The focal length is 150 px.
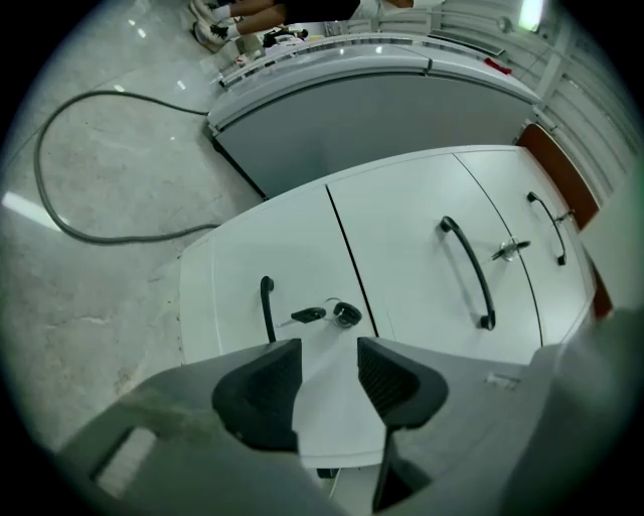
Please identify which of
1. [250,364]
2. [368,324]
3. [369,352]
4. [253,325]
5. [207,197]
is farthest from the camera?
[207,197]

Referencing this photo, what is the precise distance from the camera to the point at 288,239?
0.15 metres

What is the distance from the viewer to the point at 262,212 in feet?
0.57

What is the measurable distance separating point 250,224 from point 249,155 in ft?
1.25

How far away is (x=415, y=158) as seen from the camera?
151mm

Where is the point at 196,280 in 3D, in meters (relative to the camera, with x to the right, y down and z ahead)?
(-0.177, 0.028, 0.172)

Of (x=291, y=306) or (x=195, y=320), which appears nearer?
(x=291, y=306)

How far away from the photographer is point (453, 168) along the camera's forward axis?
0.451 ft

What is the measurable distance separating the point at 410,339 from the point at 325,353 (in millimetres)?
71

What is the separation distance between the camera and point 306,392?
110 mm

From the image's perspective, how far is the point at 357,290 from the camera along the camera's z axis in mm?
126

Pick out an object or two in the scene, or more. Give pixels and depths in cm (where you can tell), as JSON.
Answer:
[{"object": "slim curved black handle", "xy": [267, 308], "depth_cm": 13.3}, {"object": "dangling key", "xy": [310, 314]}]

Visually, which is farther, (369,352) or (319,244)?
(319,244)

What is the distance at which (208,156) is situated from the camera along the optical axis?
304 mm

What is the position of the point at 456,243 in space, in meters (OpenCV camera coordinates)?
(0.123, -0.016, 0.117)

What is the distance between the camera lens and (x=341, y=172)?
0.541 feet

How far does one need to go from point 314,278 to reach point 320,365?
7.6 centimetres

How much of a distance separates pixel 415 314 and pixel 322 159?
0.55m
